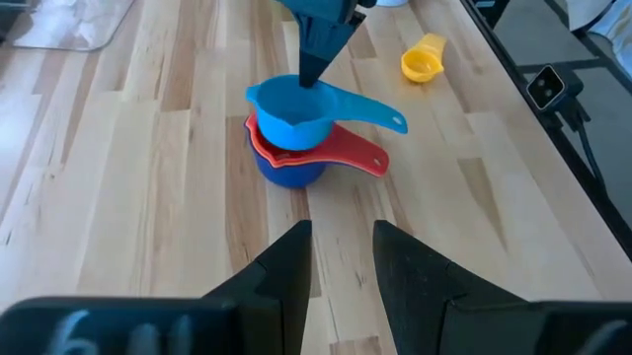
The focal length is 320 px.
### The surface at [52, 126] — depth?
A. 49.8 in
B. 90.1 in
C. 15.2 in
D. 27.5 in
C.

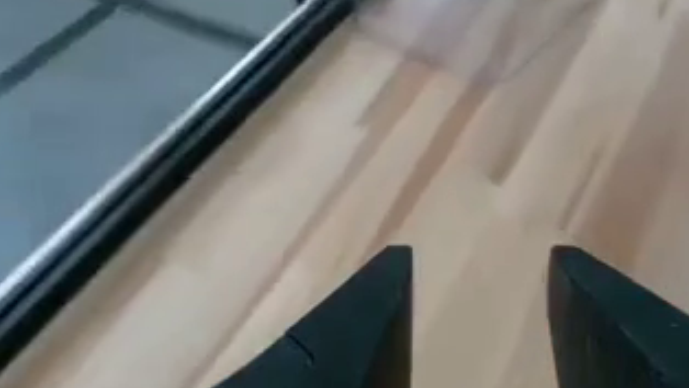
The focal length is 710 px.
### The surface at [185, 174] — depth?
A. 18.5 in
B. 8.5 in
A.

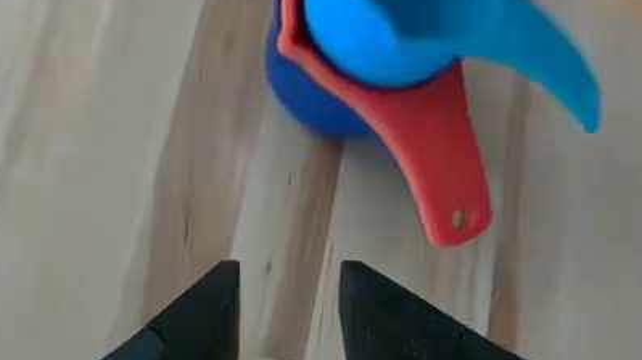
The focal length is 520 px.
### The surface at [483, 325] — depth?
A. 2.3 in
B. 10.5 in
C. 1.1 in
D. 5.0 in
B.

